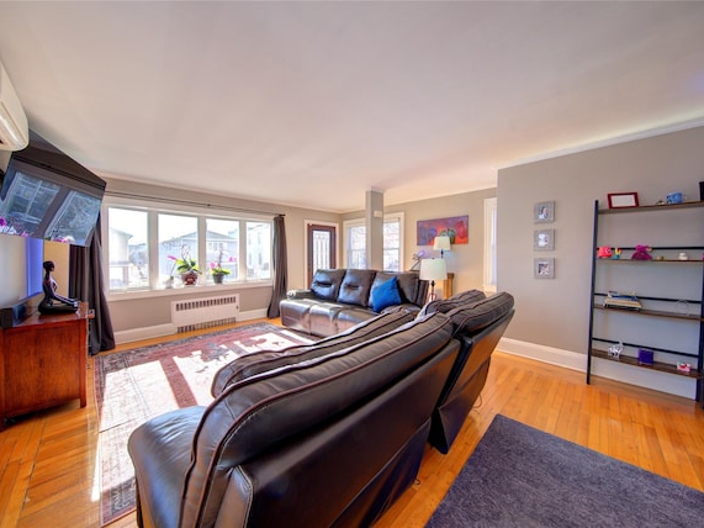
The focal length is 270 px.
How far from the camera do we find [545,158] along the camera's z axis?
294cm

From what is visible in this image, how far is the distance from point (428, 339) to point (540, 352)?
274 centimetres

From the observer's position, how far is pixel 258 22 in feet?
4.15

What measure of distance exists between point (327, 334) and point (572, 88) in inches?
128

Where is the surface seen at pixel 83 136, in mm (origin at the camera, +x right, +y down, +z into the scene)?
(-2403, -1141, 2434)

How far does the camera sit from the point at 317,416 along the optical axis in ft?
2.08

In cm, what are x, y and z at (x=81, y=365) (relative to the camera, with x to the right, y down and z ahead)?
(-205, 77, 207)

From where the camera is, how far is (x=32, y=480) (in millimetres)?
1453

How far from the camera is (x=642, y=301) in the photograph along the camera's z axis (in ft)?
8.21

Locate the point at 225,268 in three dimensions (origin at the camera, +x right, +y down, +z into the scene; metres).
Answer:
(-2.19, 0.07, 4.69)

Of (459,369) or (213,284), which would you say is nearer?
(459,369)

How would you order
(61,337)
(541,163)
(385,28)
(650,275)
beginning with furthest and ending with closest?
(541,163), (650,275), (61,337), (385,28)

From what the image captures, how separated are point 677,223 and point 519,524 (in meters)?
2.76

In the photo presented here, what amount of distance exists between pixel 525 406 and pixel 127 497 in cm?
263

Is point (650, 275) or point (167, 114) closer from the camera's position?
point (167, 114)

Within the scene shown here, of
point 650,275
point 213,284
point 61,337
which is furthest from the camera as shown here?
point 213,284

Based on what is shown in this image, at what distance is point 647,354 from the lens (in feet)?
7.77

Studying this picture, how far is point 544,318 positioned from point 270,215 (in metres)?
4.47

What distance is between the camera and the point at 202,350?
3.30m

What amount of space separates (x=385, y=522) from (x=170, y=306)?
395 centimetres

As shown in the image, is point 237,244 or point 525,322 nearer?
point 525,322

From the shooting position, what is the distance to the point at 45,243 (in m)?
3.04

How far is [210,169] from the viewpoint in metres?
3.35
